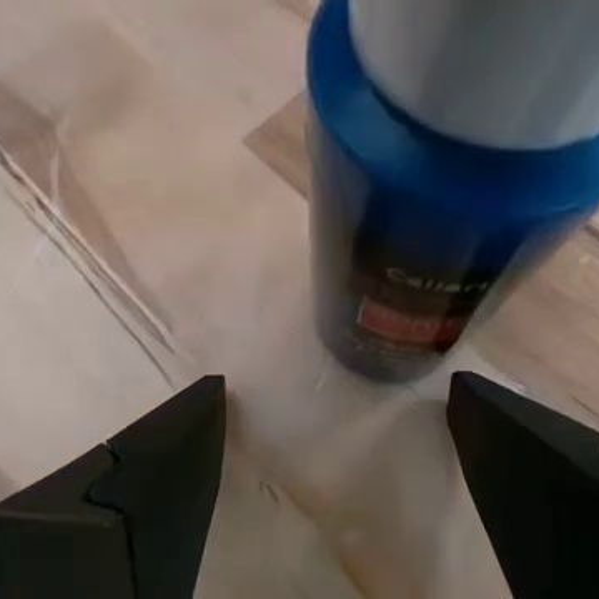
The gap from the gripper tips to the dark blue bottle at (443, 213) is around 6.4 cm.
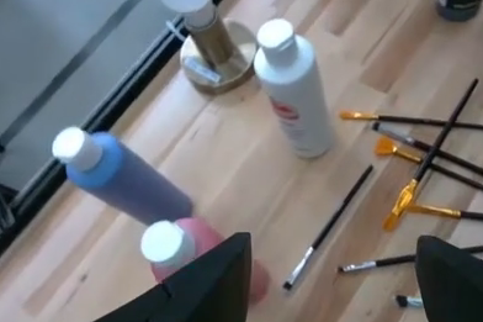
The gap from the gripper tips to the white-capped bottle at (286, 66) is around 22.6 cm.
